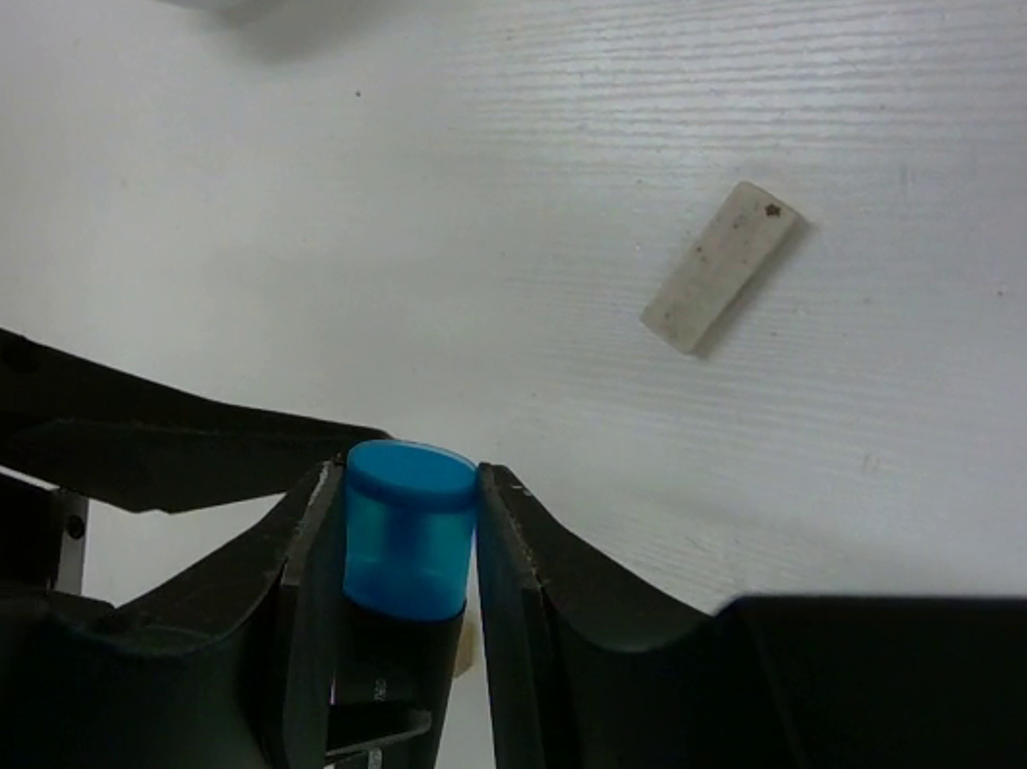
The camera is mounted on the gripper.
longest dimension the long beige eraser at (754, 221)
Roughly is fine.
Approximately 53mm

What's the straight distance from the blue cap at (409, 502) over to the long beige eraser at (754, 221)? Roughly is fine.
Approximately 152mm

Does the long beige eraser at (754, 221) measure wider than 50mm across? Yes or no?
No

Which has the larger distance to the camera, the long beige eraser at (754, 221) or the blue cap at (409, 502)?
The long beige eraser

